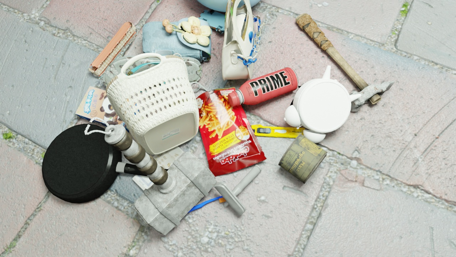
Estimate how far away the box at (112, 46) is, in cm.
93.1
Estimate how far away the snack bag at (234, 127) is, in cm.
81.7
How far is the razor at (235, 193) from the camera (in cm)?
76.4
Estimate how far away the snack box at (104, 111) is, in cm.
87.4
